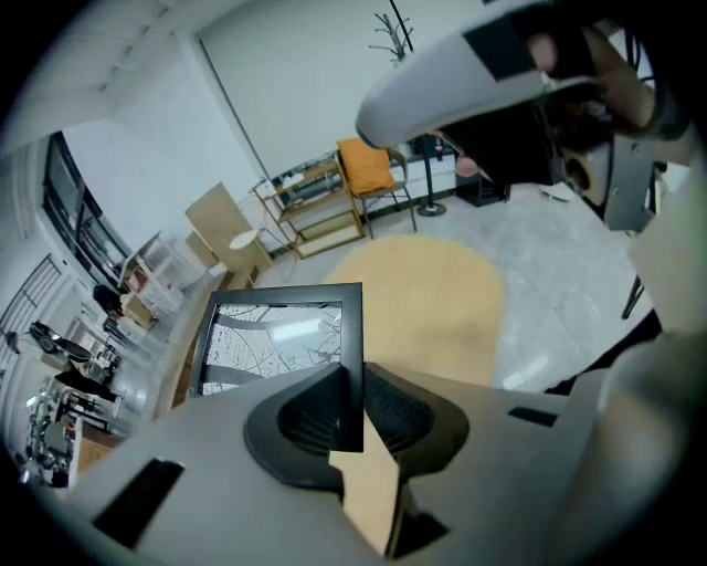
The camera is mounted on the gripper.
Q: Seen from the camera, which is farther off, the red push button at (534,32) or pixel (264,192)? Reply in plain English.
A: I can't see the red push button here.
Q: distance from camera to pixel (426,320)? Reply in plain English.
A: Pixel (426,320) sits 366 mm from the camera.
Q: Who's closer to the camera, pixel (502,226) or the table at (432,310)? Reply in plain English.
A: In this photo, of pixel (502,226) and the table at (432,310), the one closer to the camera is the table at (432,310).
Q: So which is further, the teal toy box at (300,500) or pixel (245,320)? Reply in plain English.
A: I can't answer that: there isn't a teal toy box in the photo.
